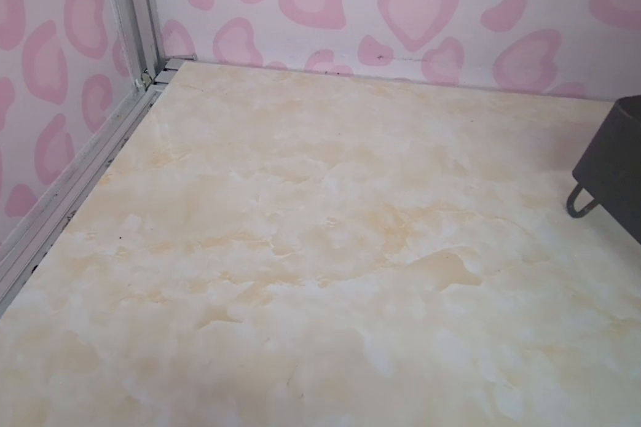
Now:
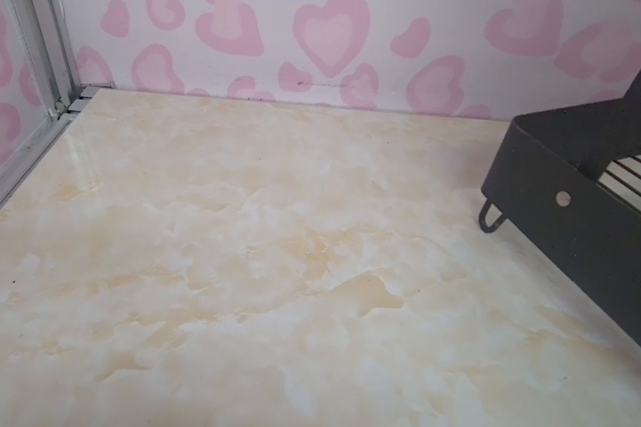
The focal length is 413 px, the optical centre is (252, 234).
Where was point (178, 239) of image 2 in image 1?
[263, 207]
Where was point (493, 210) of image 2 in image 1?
[584, 195]
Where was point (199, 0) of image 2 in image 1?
out of view
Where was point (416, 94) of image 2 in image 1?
[503, 70]
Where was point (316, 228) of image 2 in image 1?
[395, 204]
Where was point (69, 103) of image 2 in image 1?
[155, 75]
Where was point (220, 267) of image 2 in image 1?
[303, 236]
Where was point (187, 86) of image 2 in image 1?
[266, 60]
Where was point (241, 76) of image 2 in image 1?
[320, 50]
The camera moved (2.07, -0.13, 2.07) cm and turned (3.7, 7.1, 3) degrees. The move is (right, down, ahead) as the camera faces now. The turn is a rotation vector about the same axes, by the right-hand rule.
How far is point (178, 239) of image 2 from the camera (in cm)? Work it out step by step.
Match in image 1: (263, 207)
Lens distortion: small
Without the rotation = (263, 207) rotated by (-3.7, -7.1, -3) degrees = (211, 234)
Disparity in x = 211 - 178 = 33 px
Pixels from centre = 211 - 252 = -41 px
Depth = (focal length × move right - pixels from centre × move ahead) / disparity = (413 × 2.07 - (-41) × 2.07) / 33 = (854.91 - (-84.87)) / 33 = 939.78 / 33 = 28.5 cm
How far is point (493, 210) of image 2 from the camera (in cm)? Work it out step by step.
Match in image 1: (584, 195)
Lens distortion: small
Without the rotation = (584, 195) rotated by (-3.7, -7.1, -3) degrees = (504, 209)
Disparity in x = 504 - 493 = 11 px
Pixels from centre = 504 - 252 = 252 px
Depth = (focal length × move right - pixels from centre × move ahead) / disparity = (413 × 2.07 - 252 × 2.07) / 11 = (854.91 - 521.64) / 11 = 333.27 / 11 = 30.3 cm
